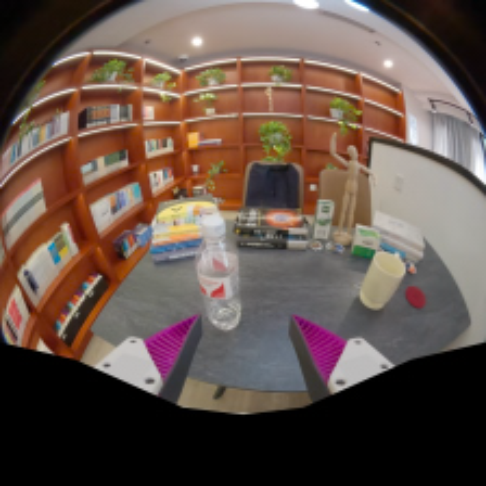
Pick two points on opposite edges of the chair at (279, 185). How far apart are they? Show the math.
True size ≈ 35.9 cm
Endpoints: (246, 184), (303, 187)
Size in the image = √((303 - 246)² + (187 - 184)²) = 57 px
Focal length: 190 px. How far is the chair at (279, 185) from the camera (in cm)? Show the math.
Depth = focal length · true size / size in the image = 190 · 35.9 / 57 = 119.7 cm
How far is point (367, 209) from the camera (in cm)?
106.0
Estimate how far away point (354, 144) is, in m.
2.02
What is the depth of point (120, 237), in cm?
172.3
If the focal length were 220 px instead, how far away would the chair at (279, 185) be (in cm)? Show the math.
Depth = focal length · true size / size in the image = 220 · 35.9 / 57 = 138.6 cm
